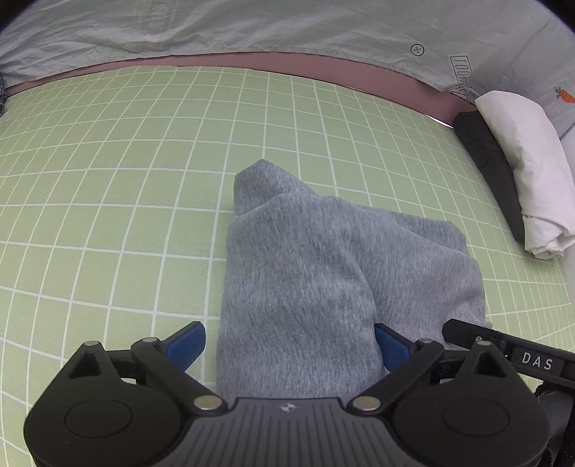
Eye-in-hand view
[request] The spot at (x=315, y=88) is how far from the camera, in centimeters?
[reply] Around 38.0 cm.
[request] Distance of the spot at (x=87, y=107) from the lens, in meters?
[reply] It's about 0.266 m away.
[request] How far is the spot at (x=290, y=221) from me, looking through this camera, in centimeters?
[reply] It's 16.6 cm away.
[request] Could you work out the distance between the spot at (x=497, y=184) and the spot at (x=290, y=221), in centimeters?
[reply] They're about 44.5 cm apart.
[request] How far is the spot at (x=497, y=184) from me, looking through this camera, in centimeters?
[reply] It's 36.1 cm away.
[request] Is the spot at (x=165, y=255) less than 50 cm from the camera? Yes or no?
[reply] Yes.
